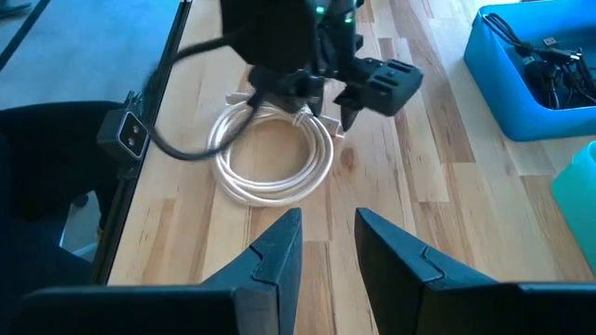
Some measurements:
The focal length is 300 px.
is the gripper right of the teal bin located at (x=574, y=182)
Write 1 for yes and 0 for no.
0
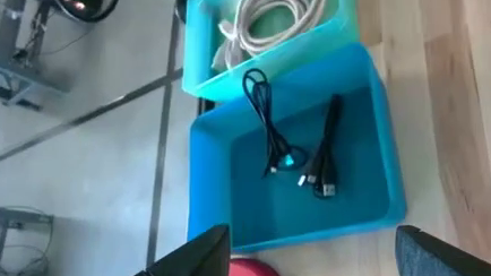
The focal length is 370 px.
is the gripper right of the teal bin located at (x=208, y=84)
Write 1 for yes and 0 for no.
1
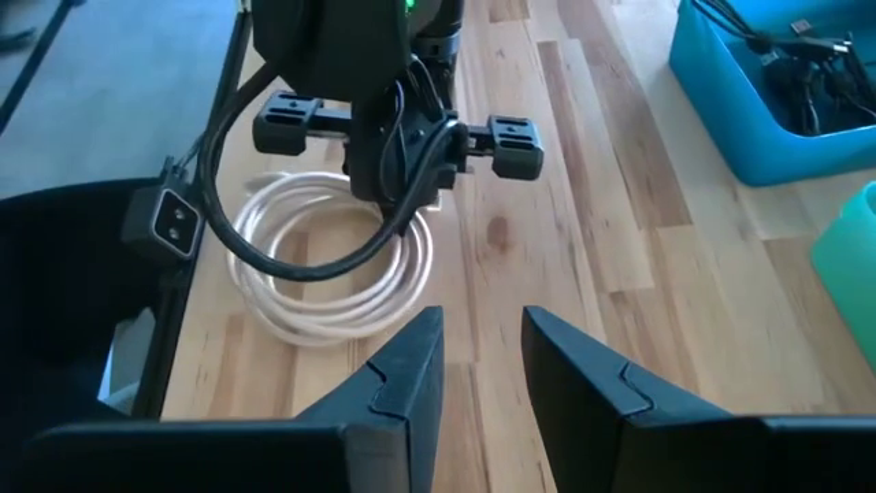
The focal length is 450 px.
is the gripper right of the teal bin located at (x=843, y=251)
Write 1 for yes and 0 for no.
0
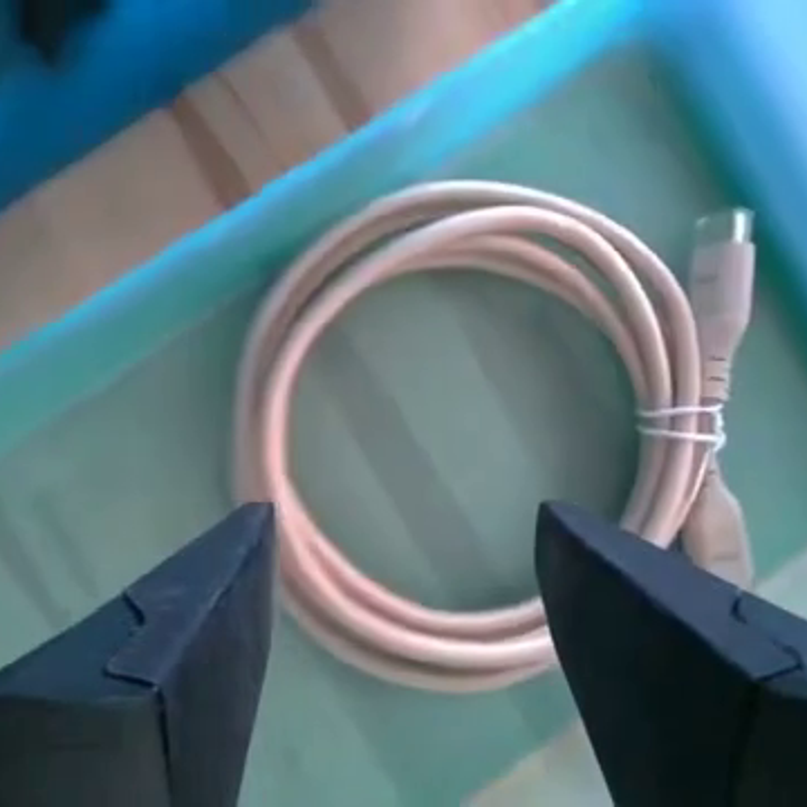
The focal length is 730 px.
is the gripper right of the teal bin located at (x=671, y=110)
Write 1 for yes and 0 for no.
0
